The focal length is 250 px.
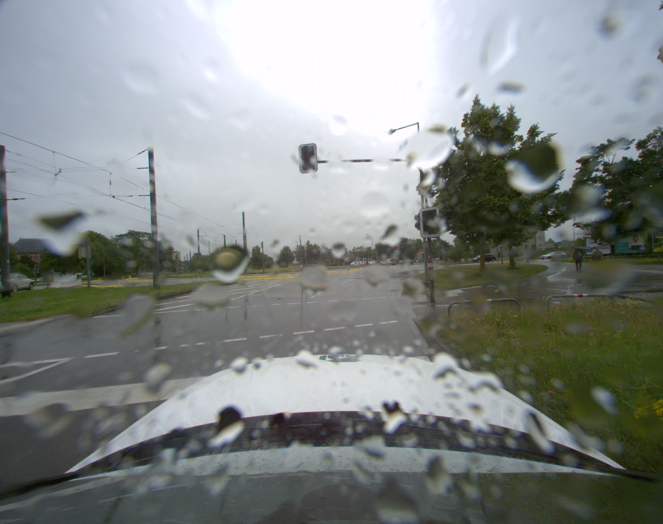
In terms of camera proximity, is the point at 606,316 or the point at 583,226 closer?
the point at 606,316

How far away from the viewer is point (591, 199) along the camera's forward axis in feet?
115

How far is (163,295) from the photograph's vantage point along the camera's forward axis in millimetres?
11023

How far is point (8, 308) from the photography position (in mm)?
10534

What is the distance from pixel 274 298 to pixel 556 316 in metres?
8.64

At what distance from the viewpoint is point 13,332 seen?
5897mm

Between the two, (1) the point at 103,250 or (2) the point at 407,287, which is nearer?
(2) the point at 407,287

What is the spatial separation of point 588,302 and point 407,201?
532 centimetres

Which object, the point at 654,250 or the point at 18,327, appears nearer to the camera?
the point at 18,327

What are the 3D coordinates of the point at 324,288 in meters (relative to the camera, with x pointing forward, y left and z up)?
(13.75, 0.67, -1.52)

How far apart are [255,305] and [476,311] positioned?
6726 mm

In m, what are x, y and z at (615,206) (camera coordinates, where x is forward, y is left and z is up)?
(33.01, -37.13, 7.16)

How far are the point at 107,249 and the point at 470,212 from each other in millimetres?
92574

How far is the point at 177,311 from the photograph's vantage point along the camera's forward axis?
794 cm

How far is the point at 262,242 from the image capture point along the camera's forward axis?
3217 cm

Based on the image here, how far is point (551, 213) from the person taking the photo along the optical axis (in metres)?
22.1

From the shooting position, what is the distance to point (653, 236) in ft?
98.2

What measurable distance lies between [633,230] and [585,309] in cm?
4870

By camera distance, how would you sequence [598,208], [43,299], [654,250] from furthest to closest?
[598,208], [654,250], [43,299]

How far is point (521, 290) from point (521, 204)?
21.6 feet

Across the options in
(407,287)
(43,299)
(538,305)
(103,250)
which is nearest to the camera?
(538,305)

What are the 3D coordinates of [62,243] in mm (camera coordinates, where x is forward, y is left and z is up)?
(51174, 56474, 3433)

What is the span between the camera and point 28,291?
1817 cm
